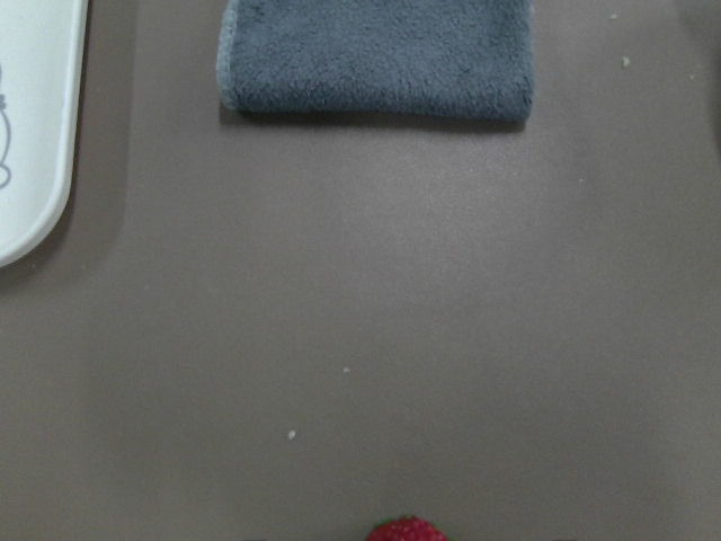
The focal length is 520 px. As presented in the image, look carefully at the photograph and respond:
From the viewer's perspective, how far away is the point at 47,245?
20.3 centimetres

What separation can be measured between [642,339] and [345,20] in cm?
16.7

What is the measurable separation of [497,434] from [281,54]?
0.531 feet

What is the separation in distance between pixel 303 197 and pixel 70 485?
0.433 feet

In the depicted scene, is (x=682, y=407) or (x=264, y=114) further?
(x=264, y=114)

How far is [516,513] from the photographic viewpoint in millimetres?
174

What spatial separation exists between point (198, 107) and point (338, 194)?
70mm

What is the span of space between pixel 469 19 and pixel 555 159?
2.62 inches

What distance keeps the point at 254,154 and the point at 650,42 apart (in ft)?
0.559

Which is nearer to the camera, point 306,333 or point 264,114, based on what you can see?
point 306,333

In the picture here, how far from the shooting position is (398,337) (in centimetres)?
19.0

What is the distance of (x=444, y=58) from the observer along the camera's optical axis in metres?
0.203

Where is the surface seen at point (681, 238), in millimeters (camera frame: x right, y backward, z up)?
(120, -195, 11)

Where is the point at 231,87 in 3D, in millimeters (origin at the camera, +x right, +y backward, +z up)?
(-50, -201, 70)

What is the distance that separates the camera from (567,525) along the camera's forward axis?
6.81 inches

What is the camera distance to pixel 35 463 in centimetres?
18.3

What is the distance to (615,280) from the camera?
19.2 centimetres

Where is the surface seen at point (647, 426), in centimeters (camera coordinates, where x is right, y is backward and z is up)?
(9.9, -18.0, -5.4)

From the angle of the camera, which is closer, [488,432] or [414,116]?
[488,432]

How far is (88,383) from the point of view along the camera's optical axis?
19.0 centimetres

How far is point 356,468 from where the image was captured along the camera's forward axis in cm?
17.9
